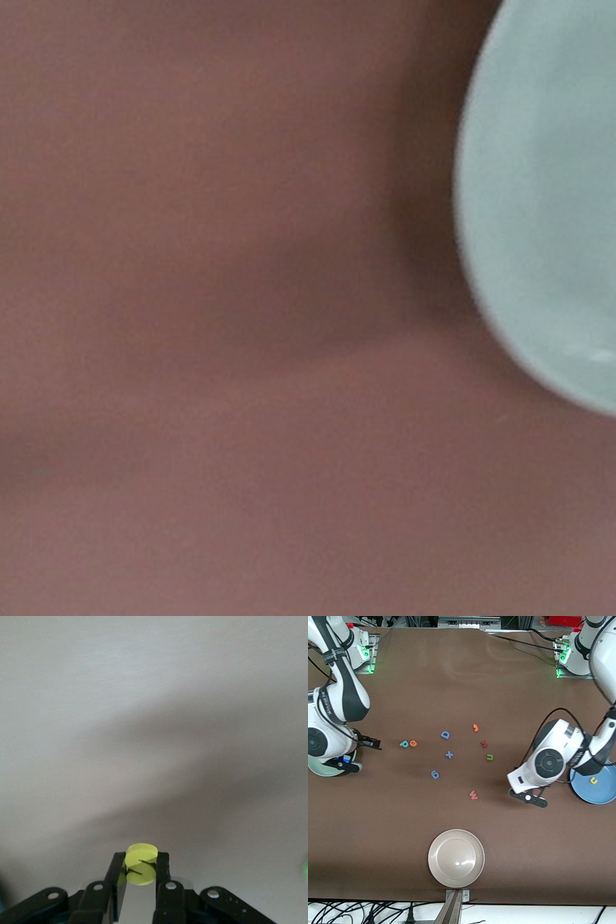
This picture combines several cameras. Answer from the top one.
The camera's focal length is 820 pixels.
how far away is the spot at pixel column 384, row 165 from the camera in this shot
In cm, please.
24.3 cm
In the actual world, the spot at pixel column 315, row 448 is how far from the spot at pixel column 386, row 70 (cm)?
13.5 cm
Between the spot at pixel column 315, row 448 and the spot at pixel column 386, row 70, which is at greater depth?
the spot at pixel column 315, row 448
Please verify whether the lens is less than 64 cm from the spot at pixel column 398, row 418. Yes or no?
yes
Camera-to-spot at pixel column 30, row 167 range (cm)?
22.9 cm
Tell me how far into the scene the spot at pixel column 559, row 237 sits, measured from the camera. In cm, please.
25.6 cm
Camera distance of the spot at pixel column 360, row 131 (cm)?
23.7 cm
